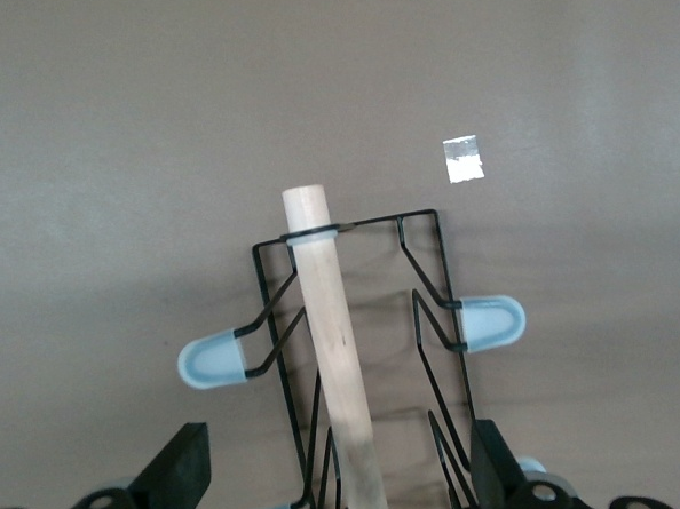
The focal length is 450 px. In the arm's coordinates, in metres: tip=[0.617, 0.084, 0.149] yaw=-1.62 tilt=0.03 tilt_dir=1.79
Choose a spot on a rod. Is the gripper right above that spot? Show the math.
Rod: pixel (338, 359)
Spot straight below the gripper: (342, 429)
Error right in the image ≈ 0.001 m
Error up in the image ≈ 0.032 m
Image right, in the arm's axes = (cos(yaw), sin(yaw)) = (cos(-1.62), sin(-1.62)) = (-0.049, -0.999)
Image up, in the arm's axes = (-sin(yaw), cos(yaw)) = (0.999, -0.049)
Move = error right · image right + error up · image up = 0.001 · (-0.049, -0.999) + 0.032 · (0.999, -0.049) = (0.032, -0.003) m
New position = tip + move = (0.617, 0.084) + (0.032, -0.003) = (0.649, 0.081) m
Distance to move = √(0.032² + (-0.003)²) = 0.032 m
Lined up (within 0.02 m)? 0.032 ≥ 0.02, so no
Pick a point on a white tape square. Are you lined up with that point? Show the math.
White tape square: pixel (463, 159)
Spot straight below the gripper: (342, 429)
Error right in the image ≈ 0.073 m
Error up in the image ≈ 0.118 m
Image right, in the arm's axes = (cos(yaw), sin(yaw)) = (cos(-1.62), sin(-1.62)) = (-0.049, -0.999)
Image up, in the arm's axes = (-sin(yaw), cos(yaw)) = (0.999, -0.049)
Move = error right · image right + error up · image up = 0.073 · (-0.049, -0.999) + 0.118 · (0.999, -0.049) = (0.114, -0.079) m
New position = tip + move = (0.617, 0.084) + (0.114, -0.079) = (0.731, 0.005) m
Distance to move = √(0.114² + (-0.079)²) = 0.139 m
Lined up (within 0.02 m)? 0.139 ≥ 0.02, so no
